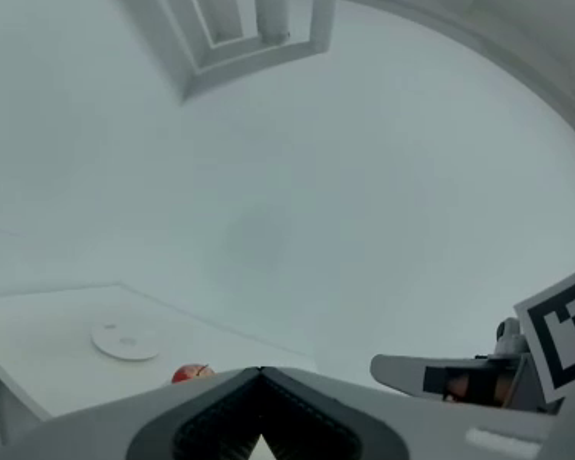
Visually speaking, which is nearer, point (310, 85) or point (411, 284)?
point (411, 284)

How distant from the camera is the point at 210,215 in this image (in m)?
0.819

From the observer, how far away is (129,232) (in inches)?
31.13

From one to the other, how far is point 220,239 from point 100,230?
41.8 cm

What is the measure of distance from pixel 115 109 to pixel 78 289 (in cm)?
58.4

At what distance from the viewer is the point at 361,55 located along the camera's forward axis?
0.983m

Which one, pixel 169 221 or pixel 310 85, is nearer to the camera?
pixel 169 221

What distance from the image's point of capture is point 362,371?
2.396ft

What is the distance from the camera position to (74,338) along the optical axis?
0.322m

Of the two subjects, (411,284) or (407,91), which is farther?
(407,91)

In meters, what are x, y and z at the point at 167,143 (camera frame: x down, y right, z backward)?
(-0.371, -0.485, -0.870)

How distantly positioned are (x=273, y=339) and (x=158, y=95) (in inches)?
39.55

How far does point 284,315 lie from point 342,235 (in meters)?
0.349

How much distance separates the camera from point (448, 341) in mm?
760

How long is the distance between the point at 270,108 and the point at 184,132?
36.4 centimetres

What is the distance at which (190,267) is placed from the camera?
2.565 feet

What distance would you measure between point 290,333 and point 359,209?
510mm

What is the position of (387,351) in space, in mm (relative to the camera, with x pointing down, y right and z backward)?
(436, 374, -747)

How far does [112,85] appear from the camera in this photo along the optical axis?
1.751 feet

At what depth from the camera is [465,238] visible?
836 millimetres

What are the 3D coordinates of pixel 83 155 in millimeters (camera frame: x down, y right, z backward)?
(-230, -567, -510)
